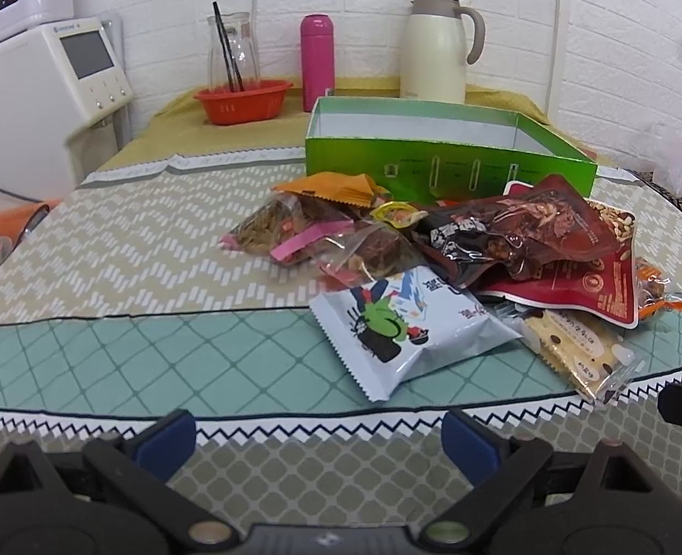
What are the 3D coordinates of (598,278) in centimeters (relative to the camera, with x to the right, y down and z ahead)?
(16.7, -0.3, 22.5)

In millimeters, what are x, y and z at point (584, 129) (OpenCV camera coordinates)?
(616, -389, 848)

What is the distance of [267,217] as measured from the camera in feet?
0.939

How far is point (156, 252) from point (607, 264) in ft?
1.108

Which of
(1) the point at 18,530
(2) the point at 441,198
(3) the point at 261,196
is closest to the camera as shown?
(1) the point at 18,530

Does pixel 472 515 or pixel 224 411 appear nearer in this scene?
pixel 472 515

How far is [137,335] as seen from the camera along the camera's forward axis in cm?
22.8

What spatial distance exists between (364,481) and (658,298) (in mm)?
235

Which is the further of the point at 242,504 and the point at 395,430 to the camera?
the point at 395,430

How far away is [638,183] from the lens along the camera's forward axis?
1.662 ft

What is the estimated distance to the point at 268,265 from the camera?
291mm

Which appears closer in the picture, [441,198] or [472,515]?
[472,515]

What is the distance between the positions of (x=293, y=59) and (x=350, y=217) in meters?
0.626

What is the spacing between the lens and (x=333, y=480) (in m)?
0.155

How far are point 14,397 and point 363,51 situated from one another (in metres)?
0.821

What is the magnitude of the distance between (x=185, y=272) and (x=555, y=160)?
0.327m

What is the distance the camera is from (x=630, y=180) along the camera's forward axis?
0.515m

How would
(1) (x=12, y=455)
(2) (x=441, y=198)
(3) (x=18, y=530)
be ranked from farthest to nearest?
(2) (x=441, y=198), (1) (x=12, y=455), (3) (x=18, y=530)

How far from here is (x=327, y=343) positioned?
0.733 ft

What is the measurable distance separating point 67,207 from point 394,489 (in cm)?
46.9

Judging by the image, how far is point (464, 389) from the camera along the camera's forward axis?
7.82 inches

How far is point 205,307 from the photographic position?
250 mm

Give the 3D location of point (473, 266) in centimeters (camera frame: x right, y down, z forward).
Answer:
(8.2, -0.8, 24.3)
